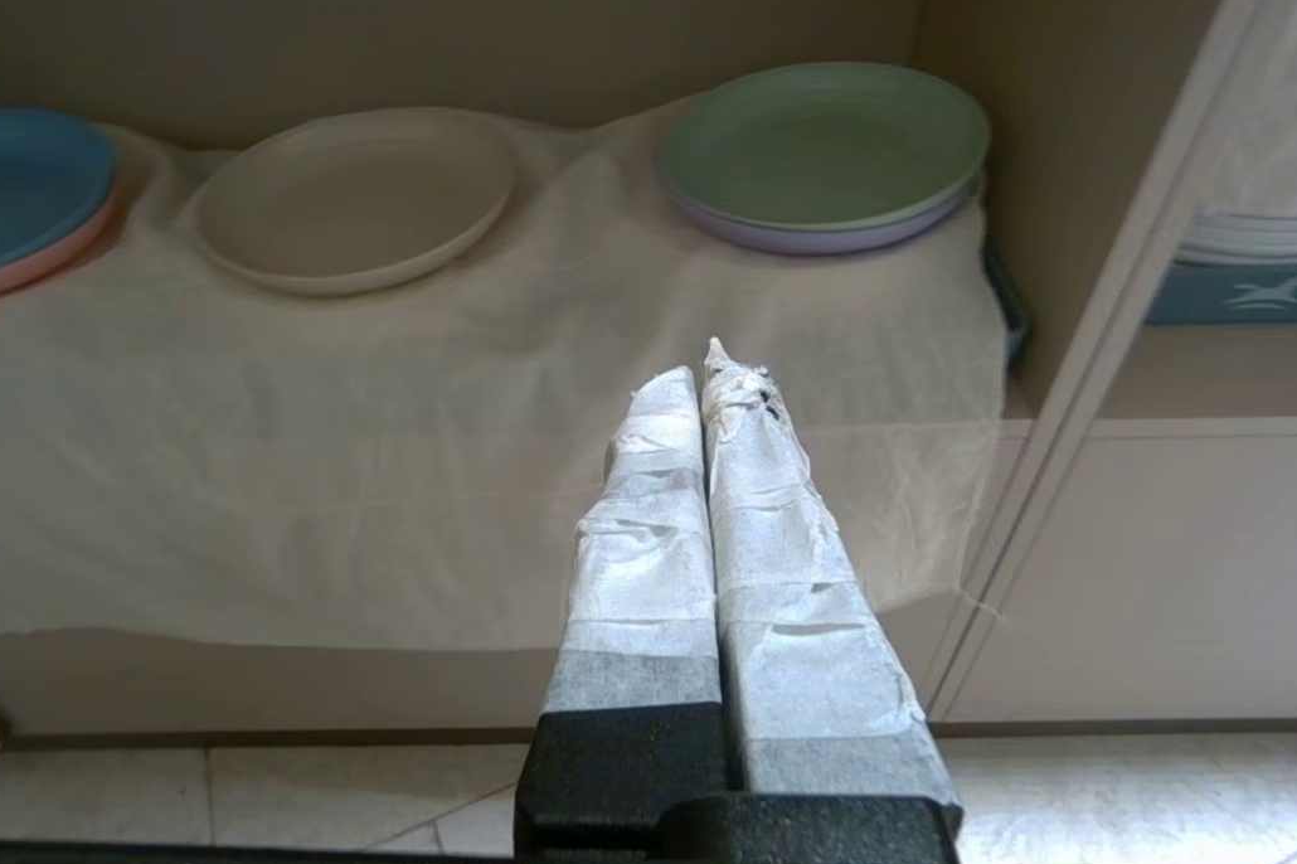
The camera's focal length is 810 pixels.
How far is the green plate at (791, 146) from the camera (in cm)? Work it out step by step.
Physical span ≈ 18.9 cm
Opposite edges: (662, 146), (987, 146)
Apparent span = 987 - 662 = 325 px
Distance = focal length * physical span / apparent span = 810 * 18.9 / 325 = 47.1 cm
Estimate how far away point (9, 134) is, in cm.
54.7
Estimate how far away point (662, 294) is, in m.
0.446
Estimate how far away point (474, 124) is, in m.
0.573
